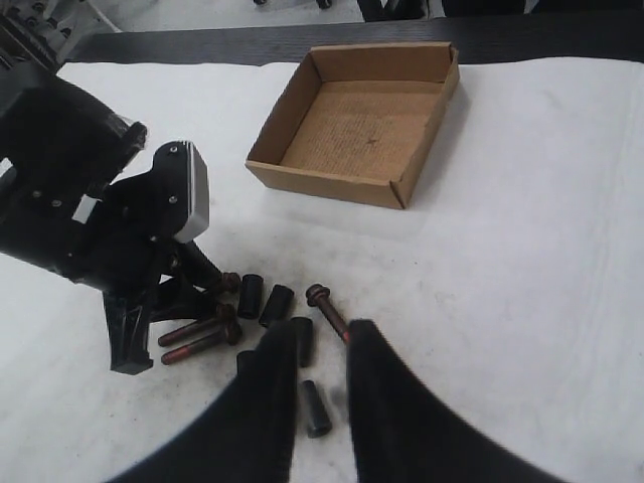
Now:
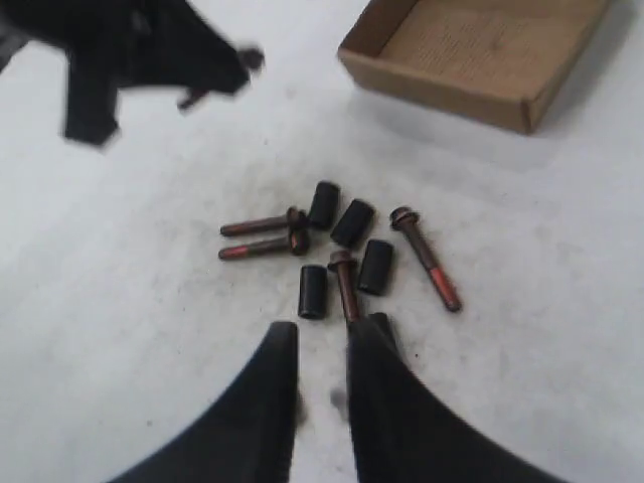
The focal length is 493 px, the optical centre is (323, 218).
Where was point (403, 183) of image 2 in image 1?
[313, 265]
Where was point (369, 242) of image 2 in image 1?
[292, 320]
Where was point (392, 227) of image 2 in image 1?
[309, 304]
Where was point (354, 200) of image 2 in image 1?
[275, 287]
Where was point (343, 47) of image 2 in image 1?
[250, 160]
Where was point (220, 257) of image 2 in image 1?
[163, 362]
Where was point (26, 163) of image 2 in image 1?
out of view
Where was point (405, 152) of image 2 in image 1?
[311, 238]
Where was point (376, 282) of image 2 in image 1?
[302, 355]
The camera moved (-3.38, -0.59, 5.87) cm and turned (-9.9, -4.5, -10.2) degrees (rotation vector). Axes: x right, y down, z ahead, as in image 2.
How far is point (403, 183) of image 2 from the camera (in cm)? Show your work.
In image 1: (313, 265)
Lens distortion: small
With the camera's turn undone = (313, 265) rotated by (9.9, 4.5, 10.2) degrees = (351, 181)
Disparity in x = 351 - 403 = -52 px
Pixels from centre = 351 - 323 = 28 px
Depth = (focal length × move right - pixels from centre × move ahead) / disparity = (493 × (-3.38) - 28 × 5.87) / (-52) = (-1666.34 - 164.36) / (-52) = -1830.7 / (-52) = 35.2 cm
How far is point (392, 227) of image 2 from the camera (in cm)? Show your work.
In image 1: (309, 304)
Lens distortion: small
With the camera's turn undone = (309, 304) rotated by (9.9, 4.5, 10.2) degrees = (340, 218)
Disparity in x = 340 - 392 = -52 px
Pixels from centre = 340 - 323 = 17 px
Depth = (focal length × move right - pixels from centre × move ahead) / disparity = (493 × (-3.38) - 17 × 5.87) / (-52) = (-1666.34 - 99.79) / (-52) = -1766.13 / (-52) = 34.0 cm
